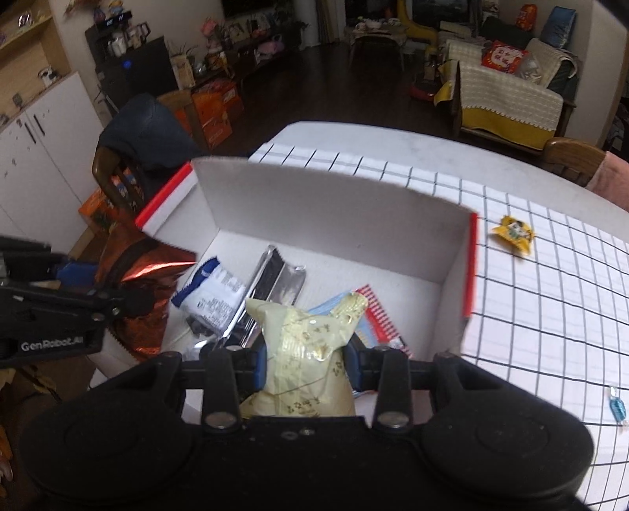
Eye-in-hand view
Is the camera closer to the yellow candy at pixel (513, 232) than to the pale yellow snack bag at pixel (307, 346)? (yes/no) no
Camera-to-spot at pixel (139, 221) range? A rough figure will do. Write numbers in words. two hundred thirty millimetres
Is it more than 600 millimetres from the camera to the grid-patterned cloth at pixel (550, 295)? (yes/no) no
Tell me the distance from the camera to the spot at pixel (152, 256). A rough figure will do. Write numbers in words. one hundred seventy-one millimetres
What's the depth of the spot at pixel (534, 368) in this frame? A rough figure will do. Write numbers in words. two hundred thirteen millimetres
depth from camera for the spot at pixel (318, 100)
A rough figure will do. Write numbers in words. two thousand one hundred thirty-nine millimetres
